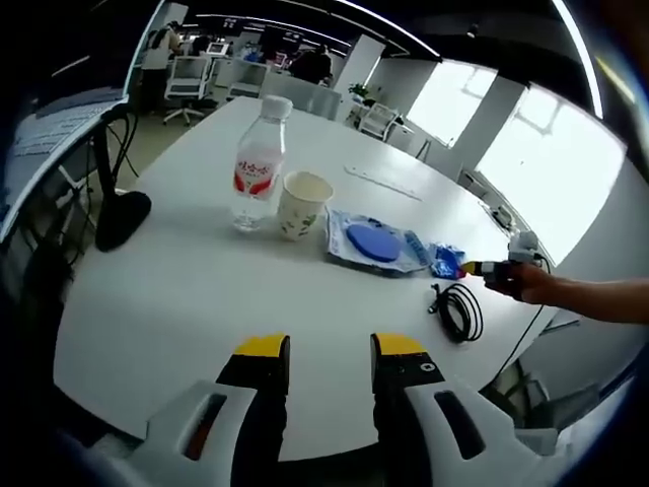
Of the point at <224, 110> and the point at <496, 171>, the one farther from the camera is the point at <496, 171>.
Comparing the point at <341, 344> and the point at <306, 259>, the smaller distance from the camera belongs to the point at <341, 344>.
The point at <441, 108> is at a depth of 2999 mm.
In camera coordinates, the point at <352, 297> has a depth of 274 mm.
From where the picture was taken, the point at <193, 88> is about 1602 mm away.
